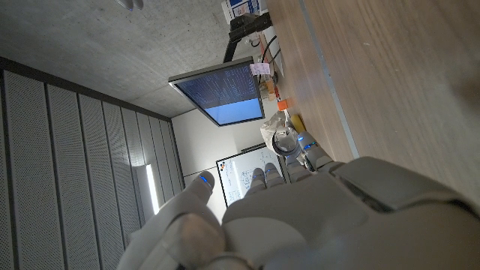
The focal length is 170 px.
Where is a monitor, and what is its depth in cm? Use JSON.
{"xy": [219, 87], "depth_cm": 79.6}
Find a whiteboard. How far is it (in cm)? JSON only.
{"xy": [235, 167], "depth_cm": 206.0}
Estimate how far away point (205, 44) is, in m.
1.426
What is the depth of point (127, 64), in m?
1.391
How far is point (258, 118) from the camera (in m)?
1.272
